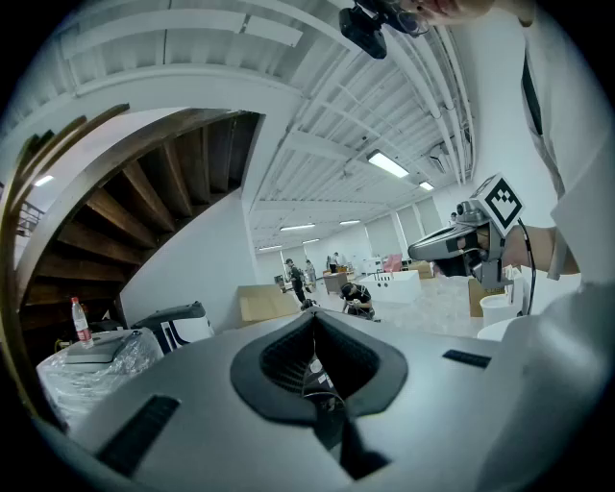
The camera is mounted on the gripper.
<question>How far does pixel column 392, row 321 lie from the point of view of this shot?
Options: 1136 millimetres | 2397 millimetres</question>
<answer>2397 millimetres</answer>
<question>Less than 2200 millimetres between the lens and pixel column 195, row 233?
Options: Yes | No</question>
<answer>Yes</answer>
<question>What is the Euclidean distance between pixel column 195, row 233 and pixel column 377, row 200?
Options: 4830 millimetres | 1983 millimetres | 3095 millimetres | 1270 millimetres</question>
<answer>4830 millimetres</answer>
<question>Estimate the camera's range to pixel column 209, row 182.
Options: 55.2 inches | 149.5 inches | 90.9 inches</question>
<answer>55.2 inches</answer>
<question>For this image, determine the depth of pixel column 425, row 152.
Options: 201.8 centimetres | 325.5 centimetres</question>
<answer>201.8 centimetres</answer>
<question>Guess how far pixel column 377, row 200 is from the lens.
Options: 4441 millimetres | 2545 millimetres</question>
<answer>4441 millimetres</answer>
